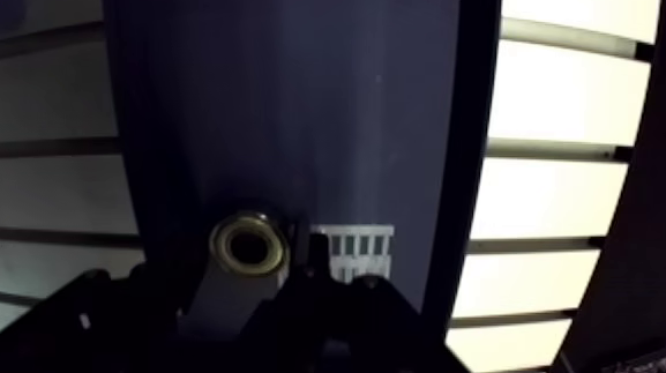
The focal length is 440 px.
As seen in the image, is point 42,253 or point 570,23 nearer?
point 570,23

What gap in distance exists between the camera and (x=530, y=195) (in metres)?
0.19

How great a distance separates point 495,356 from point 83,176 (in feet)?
0.79

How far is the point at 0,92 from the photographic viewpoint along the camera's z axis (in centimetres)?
15.9

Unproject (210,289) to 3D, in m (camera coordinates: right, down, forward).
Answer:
(-0.058, 0.049, 0.200)

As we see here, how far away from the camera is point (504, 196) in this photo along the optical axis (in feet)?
0.61

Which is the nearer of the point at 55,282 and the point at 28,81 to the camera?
the point at 28,81

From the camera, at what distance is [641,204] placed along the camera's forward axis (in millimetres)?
1273

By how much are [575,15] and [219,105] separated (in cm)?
14.5

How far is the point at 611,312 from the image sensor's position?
1.50 m

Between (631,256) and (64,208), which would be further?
(631,256)

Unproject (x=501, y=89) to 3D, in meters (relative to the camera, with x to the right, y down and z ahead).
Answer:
(0.067, -0.039, 0.164)

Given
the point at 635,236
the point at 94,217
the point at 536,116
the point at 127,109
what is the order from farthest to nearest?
the point at 635,236
the point at 94,217
the point at 536,116
the point at 127,109

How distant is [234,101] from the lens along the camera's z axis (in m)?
0.16

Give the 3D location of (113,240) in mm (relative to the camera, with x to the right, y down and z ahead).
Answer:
(-109, 27, 199)

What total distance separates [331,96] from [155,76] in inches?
2.65

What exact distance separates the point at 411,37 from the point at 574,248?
0.14 m

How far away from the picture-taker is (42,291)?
0.21 m

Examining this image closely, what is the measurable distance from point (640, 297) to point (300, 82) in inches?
75.41

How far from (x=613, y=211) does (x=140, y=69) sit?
8.84 inches

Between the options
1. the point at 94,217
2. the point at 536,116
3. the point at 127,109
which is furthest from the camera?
the point at 94,217

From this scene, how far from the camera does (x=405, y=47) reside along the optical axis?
15.1 centimetres

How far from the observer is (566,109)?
0.17m
